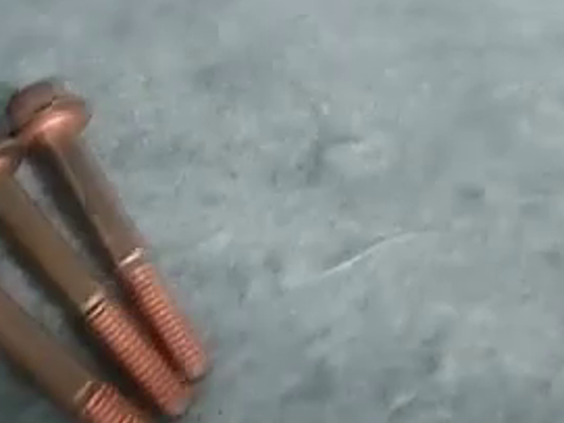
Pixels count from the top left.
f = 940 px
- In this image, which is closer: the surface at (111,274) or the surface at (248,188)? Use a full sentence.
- In this photo, of the surface at (111,274) and the surface at (248,188), the one closer to the camera is the surface at (111,274).
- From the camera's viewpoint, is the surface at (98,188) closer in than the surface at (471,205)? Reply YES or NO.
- YES
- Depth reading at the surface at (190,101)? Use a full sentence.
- From the lens, the surface at (190,101) is about 24.9 centimetres away.
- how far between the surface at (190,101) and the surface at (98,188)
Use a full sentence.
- The surface at (190,101) and the surface at (98,188) sit about 4.7 centimetres from each other.
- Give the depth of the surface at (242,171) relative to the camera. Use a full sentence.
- The camera is separated from the surface at (242,171) by 24.2 centimetres.
